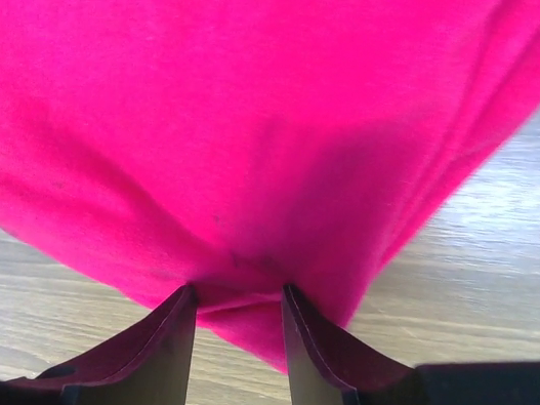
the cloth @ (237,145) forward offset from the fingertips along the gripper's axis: 0.023 metres
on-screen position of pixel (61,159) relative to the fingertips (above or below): above
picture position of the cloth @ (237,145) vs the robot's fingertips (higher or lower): higher
